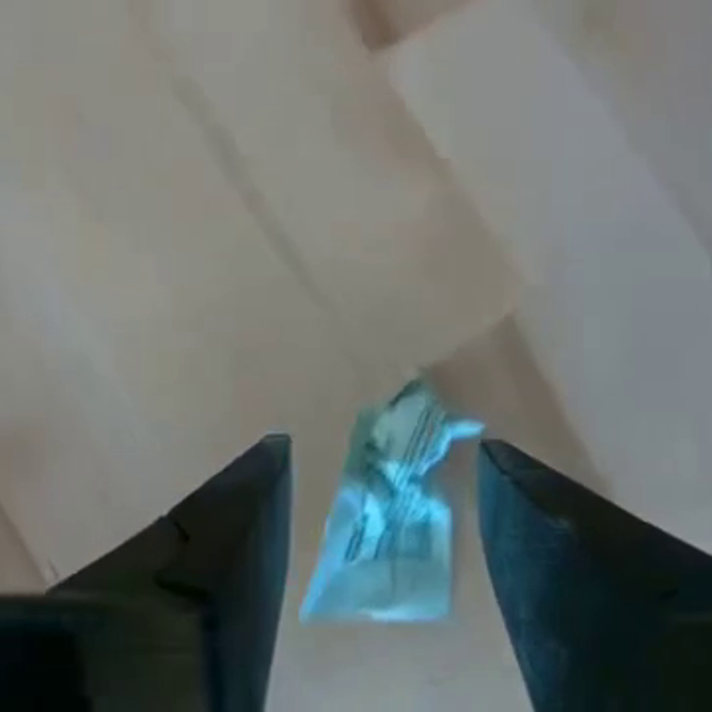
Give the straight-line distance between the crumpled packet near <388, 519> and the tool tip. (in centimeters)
Around 3.1 centimeters to the crumpled packet near <388, 519>.
